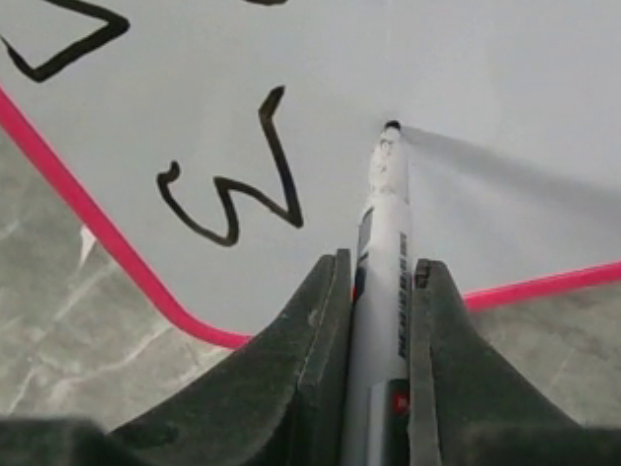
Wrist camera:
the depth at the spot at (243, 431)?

0.08 m

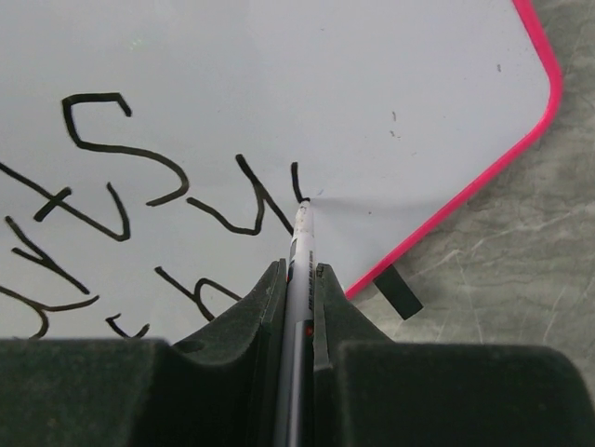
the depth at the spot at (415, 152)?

0.18 m

